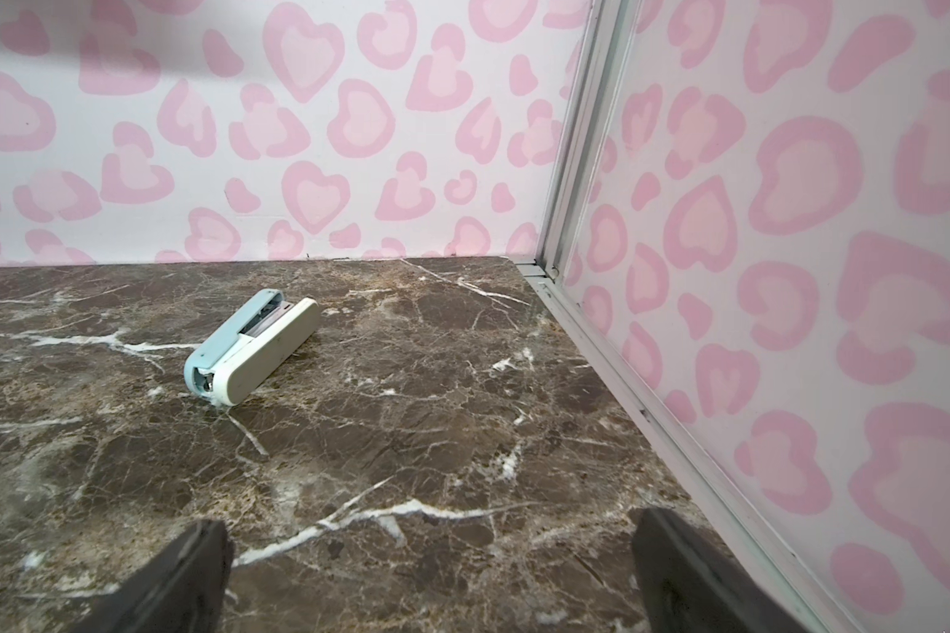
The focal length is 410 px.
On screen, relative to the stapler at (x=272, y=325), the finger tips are lower.
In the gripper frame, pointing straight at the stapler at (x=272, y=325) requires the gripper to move down.
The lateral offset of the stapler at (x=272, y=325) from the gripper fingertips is 11.7 centimeters left.
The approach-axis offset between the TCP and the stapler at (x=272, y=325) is 20.6 centimeters.
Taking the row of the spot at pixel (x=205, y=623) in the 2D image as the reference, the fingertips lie above it.
